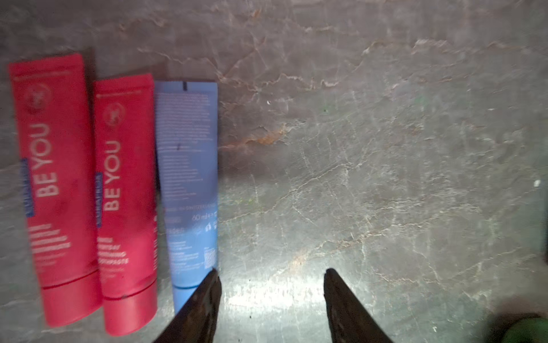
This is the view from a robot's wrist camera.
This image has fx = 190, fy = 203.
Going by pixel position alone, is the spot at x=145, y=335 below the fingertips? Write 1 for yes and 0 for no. 1
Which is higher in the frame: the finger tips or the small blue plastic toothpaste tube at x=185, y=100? the small blue plastic toothpaste tube at x=185, y=100
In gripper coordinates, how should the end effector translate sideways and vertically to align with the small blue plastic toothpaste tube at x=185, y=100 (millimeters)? left by 61 and up by 68
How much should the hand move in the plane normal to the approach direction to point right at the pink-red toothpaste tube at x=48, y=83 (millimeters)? left by 139 and up by 79
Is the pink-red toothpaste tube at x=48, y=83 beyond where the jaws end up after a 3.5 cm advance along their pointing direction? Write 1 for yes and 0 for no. 1
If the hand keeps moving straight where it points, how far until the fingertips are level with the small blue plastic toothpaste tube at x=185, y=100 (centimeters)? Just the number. 7.9
